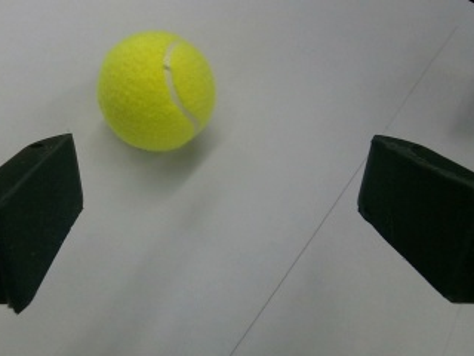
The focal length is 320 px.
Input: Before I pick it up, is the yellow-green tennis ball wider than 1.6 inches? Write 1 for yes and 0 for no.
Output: 1
